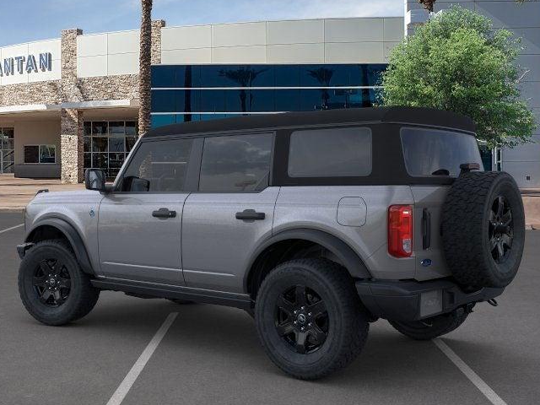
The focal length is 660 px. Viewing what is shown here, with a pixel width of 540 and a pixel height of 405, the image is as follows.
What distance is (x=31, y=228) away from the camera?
6728mm

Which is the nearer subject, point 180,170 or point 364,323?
point 364,323

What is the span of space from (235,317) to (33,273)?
2126mm

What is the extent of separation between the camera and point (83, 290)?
20.7 feet

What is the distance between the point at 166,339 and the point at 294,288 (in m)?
1.73

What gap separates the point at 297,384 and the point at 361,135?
6.16ft

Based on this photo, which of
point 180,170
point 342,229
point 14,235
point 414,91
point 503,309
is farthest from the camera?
point 414,91

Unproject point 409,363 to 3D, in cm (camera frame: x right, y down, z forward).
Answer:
(112, 129, 533)

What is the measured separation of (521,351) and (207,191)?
119 inches

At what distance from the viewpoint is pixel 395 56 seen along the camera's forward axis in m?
29.9

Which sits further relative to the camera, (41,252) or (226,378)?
(41,252)

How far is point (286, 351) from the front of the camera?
490 cm

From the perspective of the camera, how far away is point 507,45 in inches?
1215

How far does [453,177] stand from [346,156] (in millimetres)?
888

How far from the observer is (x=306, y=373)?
4.77 metres

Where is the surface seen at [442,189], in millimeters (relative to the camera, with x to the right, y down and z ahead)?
(1259, -96, 4804)

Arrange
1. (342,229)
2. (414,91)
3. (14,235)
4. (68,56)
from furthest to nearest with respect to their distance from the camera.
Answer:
(68,56), (414,91), (14,235), (342,229)

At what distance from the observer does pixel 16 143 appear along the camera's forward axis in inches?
2117

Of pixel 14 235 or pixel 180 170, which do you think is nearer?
pixel 180 170

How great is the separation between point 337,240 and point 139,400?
1.73m

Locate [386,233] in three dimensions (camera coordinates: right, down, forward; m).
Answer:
(0.80, 0.21, 4.49)

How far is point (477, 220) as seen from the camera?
4.60m

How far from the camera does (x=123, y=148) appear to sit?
46.2 metres
